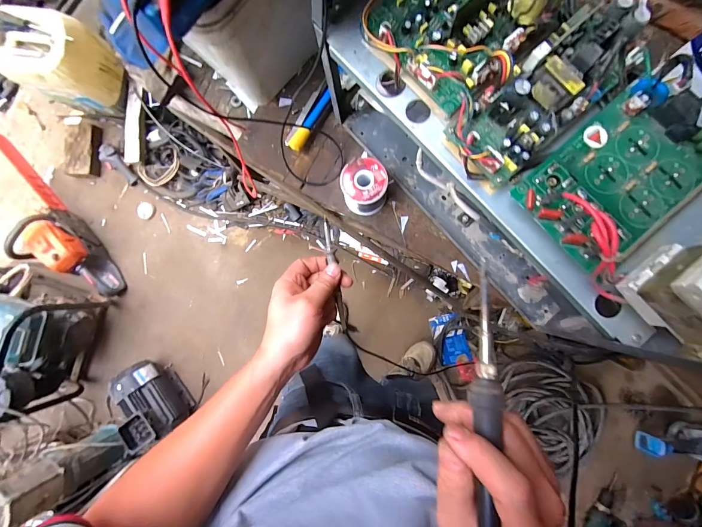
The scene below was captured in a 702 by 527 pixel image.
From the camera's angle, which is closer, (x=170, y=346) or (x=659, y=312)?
(x=659, y=312)

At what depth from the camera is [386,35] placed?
0.949 feet

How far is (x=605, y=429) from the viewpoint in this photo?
91.4 centimetres

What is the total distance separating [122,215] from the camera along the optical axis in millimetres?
1192

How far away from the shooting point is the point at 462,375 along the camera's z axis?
1.08 m

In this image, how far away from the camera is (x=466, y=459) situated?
192 mm

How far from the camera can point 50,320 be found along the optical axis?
0.98 metres

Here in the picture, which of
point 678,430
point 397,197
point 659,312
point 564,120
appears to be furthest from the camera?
point 678,430

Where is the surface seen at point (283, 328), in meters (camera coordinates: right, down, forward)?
(-0.065, 0.063, 0.328)

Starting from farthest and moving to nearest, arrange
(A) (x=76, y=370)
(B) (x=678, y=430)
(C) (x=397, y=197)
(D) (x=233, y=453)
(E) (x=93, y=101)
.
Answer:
(A) (x=76, y=370) → (E) (x=93, y=101) → (B) (x=678, y=430) → (C) (x=397, y=197) → (D) (x=233, y=453)

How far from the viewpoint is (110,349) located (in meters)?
1.19

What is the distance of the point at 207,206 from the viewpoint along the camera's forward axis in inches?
46.42

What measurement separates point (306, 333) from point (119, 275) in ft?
3.82

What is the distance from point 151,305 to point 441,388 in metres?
1.04

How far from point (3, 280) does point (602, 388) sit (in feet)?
6.22

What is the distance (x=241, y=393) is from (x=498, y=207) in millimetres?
298

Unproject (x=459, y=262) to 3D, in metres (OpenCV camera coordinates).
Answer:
(0.155, -0.002, 0.480)

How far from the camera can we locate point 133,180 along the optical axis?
1.18 m

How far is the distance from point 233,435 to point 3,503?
0.88 metres

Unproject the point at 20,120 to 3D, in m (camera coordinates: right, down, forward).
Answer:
(-1.223, -0.531, 1.254)

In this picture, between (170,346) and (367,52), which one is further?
(170,346)

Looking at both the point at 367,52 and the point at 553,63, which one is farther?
the point at 367,52

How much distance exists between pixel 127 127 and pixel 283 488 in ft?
3.98
